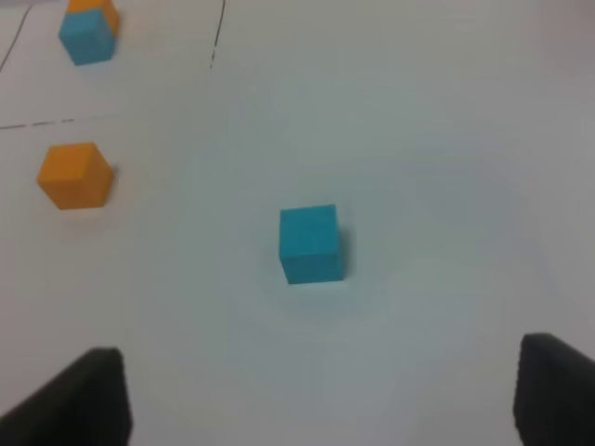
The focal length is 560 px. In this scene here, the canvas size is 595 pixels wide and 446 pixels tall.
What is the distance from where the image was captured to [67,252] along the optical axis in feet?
1.516

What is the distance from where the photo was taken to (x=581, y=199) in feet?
1.391

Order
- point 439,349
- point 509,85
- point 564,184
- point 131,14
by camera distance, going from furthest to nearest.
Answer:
1. point 131,14
2. point 509,85
3. point 564,184
4. point 439,349

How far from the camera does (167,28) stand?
637 mm

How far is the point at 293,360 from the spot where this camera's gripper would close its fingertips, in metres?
0.272

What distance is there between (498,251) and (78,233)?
0.332 metres

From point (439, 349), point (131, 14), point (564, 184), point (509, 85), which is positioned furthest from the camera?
point (131, 14)

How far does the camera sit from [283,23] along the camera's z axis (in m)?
0.611

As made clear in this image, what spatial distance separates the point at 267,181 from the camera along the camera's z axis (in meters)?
0.481

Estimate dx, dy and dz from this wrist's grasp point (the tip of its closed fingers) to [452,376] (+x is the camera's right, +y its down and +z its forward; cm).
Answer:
(9.5, 6.8, 24.3)

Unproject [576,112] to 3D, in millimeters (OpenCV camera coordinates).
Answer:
(230, -92, 476)

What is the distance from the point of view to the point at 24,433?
86 mm

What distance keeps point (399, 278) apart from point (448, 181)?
0.097m

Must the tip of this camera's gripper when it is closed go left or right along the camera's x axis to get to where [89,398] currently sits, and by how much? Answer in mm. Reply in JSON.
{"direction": "left", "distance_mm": 39}

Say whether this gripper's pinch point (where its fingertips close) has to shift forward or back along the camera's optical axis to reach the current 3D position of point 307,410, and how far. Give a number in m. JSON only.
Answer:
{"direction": "forward", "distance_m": 0.243}

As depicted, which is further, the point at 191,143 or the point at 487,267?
the point at 191,143

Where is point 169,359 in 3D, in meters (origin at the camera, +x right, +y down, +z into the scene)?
(-0.090, 0.094, 0.395)

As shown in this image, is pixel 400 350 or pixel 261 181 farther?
pixel 261 181

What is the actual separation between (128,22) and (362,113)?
1.039 feet

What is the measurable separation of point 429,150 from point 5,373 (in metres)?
0.363

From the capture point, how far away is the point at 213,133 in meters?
0.526

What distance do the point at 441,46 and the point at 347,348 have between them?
0.322 meters

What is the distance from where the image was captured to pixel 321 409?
0.363 meters

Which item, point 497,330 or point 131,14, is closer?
point 497,330

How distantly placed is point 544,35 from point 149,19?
16.59 inches

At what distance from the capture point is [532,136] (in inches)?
18.39

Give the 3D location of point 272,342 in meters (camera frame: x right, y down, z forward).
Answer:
(-0.019, 0.083, 0.394)
